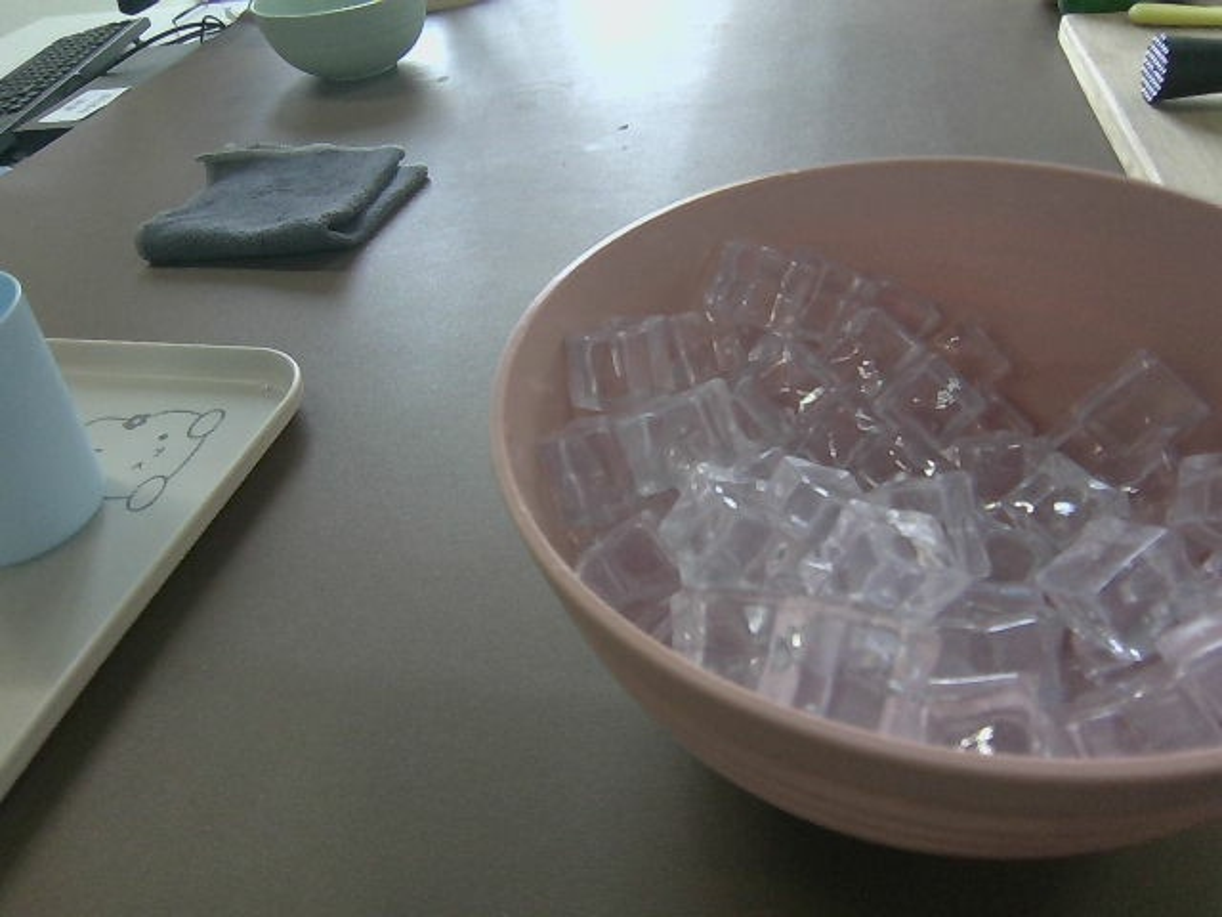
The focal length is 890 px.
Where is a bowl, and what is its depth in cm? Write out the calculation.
Location: (337, 39)
Opposite edges: (266, 40), (417, 40)
Apparent span = 417 - 266 = 151 px
True span ≈ 11.1 cm
Depth = focal length * true span / apparent span = 890 * 11.1 / 151 = 65.4 cm
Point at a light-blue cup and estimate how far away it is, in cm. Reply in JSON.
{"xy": [48, 463], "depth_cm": 29.4}
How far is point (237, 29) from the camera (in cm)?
84.5
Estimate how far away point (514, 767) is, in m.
0.24
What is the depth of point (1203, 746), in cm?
14.9
